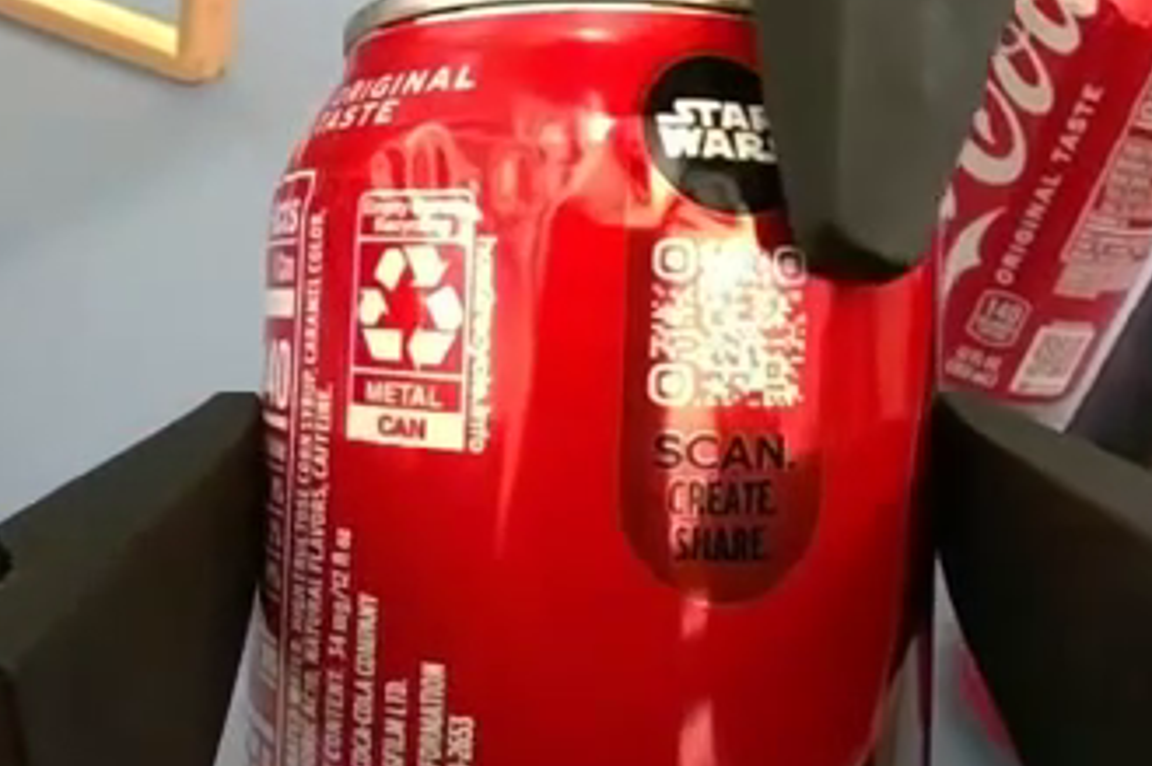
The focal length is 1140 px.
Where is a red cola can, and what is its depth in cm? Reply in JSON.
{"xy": [590, 652], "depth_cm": 8.2}
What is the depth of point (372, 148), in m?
0.09
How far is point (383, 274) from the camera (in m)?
0.09
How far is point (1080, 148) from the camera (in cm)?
26.1
